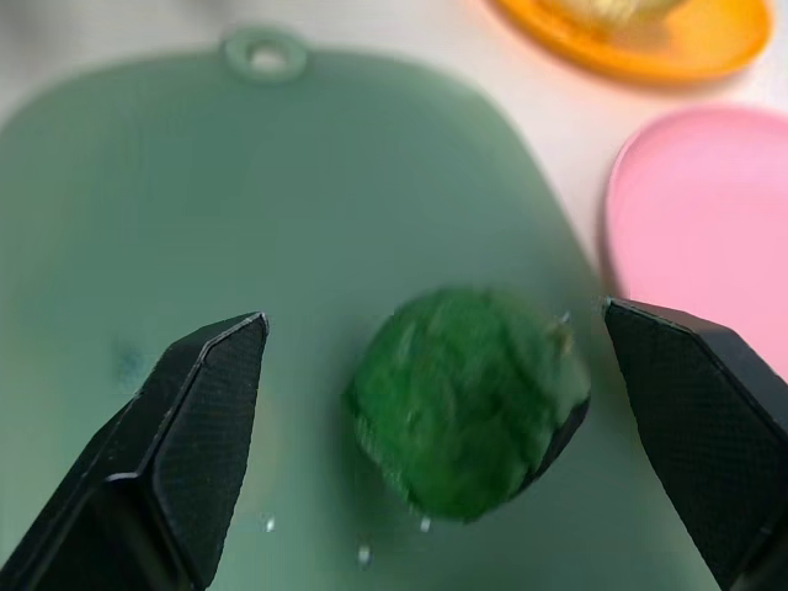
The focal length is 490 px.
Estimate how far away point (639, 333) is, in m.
0.089
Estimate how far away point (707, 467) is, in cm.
7.0
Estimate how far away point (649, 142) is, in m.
0.229
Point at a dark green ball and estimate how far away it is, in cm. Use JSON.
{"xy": [467, 395], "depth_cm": 10.4}
